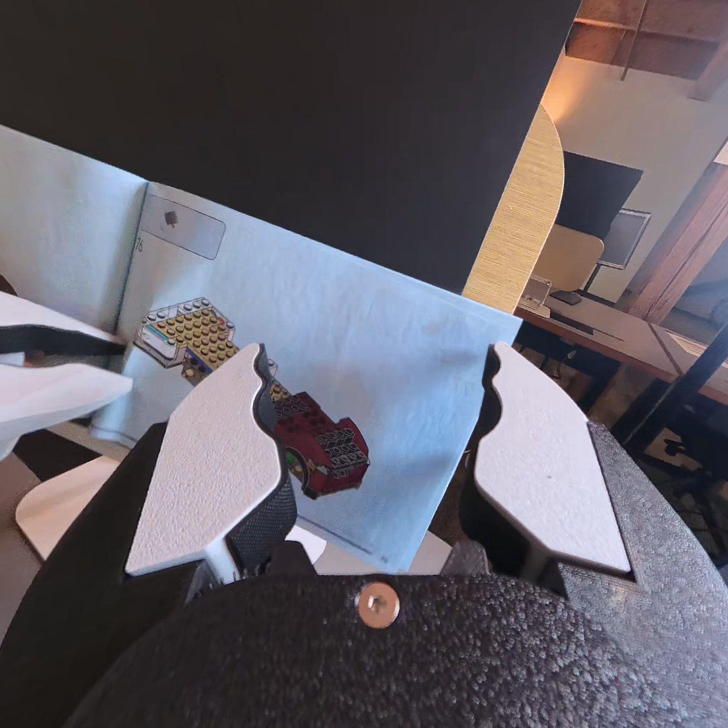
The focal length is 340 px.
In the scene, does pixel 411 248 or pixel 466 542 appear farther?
pixel 411 248

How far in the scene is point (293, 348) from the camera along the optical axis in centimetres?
15.2

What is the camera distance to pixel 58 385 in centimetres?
13.9

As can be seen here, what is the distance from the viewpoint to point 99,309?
7.00 inches

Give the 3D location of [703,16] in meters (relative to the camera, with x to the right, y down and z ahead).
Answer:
(3.687, -3.764, 3.553)

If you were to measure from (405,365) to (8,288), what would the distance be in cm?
20.6

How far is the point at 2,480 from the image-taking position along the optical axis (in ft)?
1.034

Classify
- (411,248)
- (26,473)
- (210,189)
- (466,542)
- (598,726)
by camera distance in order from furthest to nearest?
1. (26,473)
2. (210,189)
3. (411,248)
4. (466,542)
5. (598,726)

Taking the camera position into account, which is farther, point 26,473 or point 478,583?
point 26,473

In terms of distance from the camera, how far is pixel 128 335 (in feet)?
0.573

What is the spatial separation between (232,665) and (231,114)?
188mm

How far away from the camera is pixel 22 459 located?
33.5 centimetres

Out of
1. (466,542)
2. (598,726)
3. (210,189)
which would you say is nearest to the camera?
(598,726)

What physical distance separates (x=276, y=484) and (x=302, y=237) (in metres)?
0.109

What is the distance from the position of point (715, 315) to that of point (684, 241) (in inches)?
59.57

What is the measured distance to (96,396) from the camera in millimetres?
150

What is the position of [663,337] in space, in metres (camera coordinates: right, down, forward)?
(1.289, -0.117, 1.420)

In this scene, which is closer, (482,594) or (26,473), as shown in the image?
(482,594)

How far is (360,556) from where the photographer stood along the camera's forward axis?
0.159 meters

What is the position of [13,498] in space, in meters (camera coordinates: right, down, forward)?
(-0.294, 0.113, 0.304)

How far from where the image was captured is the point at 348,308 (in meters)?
0.144

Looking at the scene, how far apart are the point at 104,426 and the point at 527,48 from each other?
244 millimetres

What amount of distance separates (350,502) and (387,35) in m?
0.191
